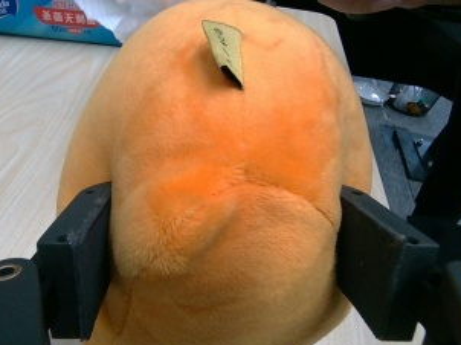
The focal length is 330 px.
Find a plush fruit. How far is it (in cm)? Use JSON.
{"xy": [225, 190], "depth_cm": 6.7}
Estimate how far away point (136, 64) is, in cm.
8.4
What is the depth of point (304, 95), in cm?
7.6
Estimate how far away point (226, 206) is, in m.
0.07
